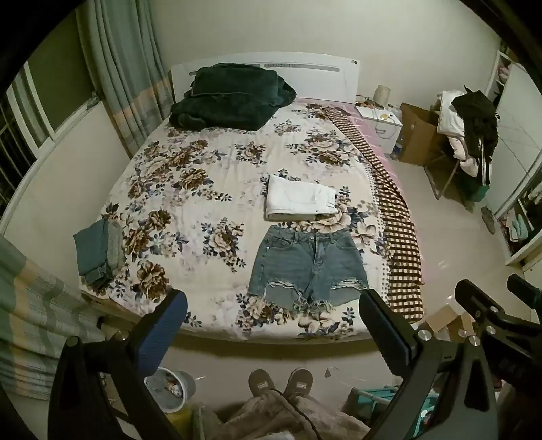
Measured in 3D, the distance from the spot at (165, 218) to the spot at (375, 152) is 132.3 cm.
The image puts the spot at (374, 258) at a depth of 79.6 cm.
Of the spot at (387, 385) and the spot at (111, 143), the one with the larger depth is the spot at (111, 143).
